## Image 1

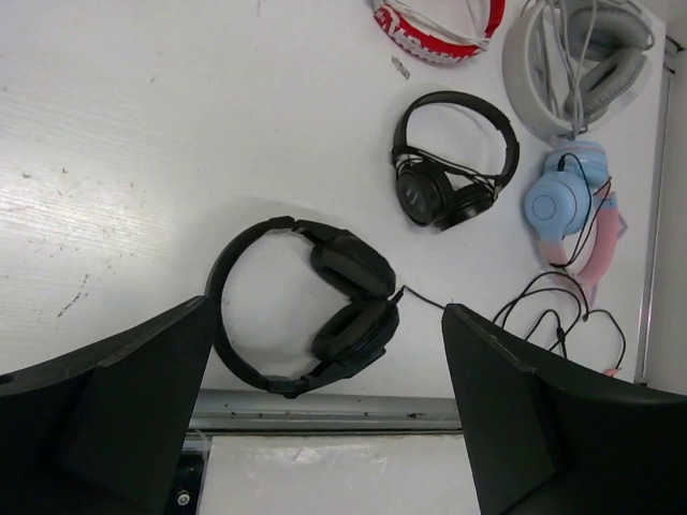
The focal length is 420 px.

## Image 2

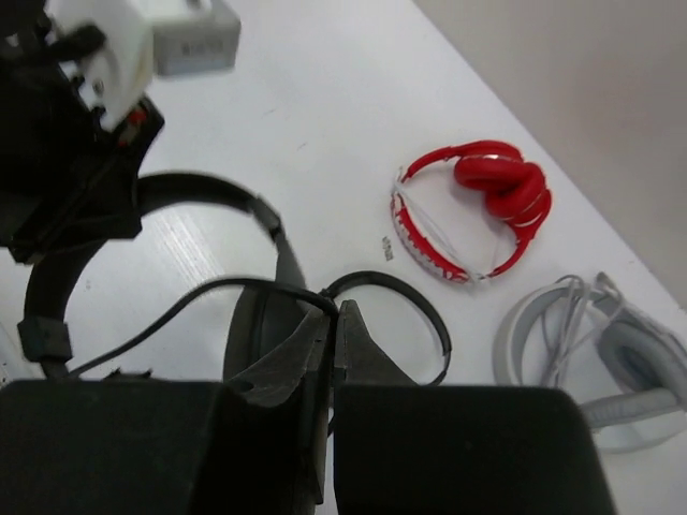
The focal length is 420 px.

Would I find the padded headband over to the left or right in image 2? left
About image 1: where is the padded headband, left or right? right
